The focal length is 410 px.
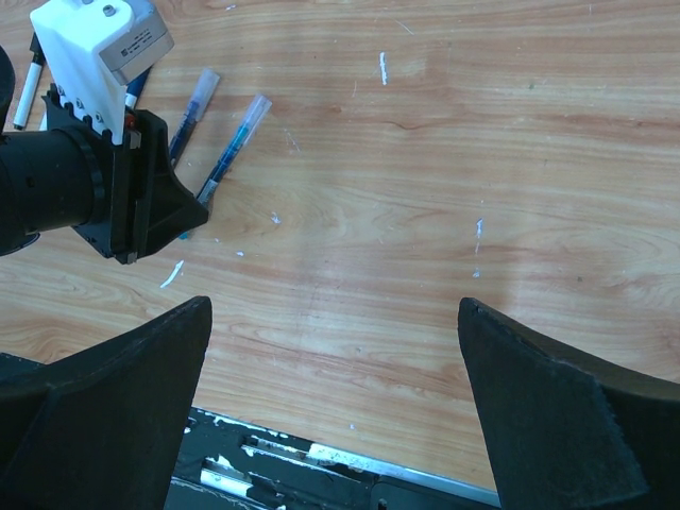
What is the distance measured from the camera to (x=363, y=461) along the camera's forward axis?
30.9 centimetres

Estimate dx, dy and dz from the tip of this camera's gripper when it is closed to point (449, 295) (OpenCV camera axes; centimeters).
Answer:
(8.7, 1.1, 14.5)

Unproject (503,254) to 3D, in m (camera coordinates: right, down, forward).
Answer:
(0.115, 0.001, 0.285)

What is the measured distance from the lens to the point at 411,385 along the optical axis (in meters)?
0.300

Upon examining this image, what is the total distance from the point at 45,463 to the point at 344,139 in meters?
0.291

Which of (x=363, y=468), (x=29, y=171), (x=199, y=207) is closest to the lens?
(x=29, y=171)

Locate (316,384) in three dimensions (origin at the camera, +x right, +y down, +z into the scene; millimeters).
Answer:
(-16, 103, 323)

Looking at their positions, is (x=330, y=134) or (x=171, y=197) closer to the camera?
(x=171, y=197)

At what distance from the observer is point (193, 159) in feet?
1.203

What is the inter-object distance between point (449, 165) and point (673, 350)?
0.182 metres

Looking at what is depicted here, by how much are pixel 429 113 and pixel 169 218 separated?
209 mm

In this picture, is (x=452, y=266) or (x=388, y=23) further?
(x=388, y=23)

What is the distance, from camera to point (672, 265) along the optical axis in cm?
25.4

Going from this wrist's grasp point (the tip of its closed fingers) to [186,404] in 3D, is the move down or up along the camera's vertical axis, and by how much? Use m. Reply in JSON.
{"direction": "down", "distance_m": 0.027}

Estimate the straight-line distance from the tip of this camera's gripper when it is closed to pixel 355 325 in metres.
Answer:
0.171

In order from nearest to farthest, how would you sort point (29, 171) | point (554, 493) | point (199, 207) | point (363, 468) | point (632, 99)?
point (554, 493) < point (29, 171) < point (632, 99) < point (363, 468) < point (199, 207)

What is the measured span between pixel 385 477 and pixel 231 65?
357 mm

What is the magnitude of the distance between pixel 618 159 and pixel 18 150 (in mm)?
352

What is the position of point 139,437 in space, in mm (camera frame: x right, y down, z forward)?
(-46, 43, 96)

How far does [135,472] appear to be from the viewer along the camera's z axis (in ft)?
0.311

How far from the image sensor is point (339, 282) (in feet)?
1.051

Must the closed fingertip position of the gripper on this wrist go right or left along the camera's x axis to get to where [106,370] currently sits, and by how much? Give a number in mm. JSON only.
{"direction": "left", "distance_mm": 40}

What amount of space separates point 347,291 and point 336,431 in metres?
0.108

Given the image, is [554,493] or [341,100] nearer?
[554,493]

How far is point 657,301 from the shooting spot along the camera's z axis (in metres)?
0.256

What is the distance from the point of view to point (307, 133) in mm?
334

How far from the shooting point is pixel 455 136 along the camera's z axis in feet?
0.978
